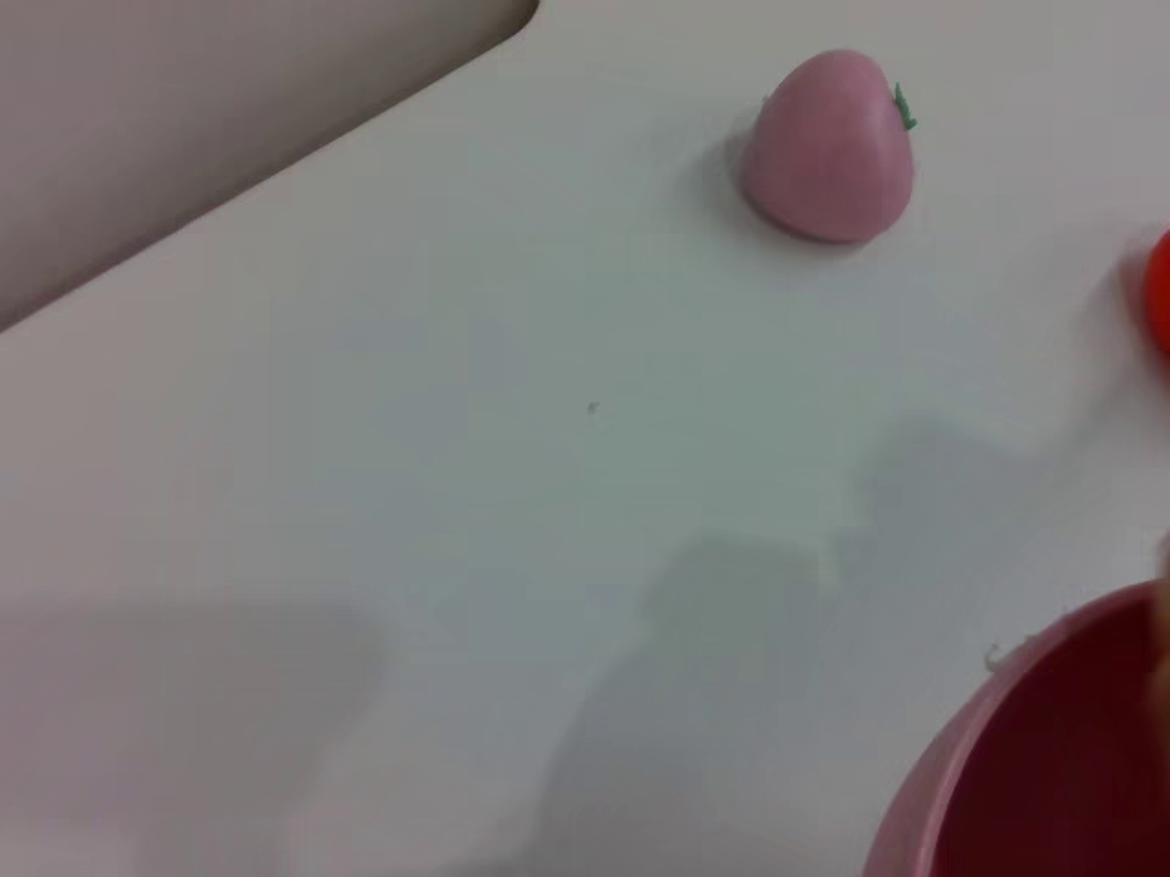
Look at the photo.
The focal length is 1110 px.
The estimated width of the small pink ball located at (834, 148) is 5.9 centimeters.
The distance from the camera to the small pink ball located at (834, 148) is 38.0 centimeters.
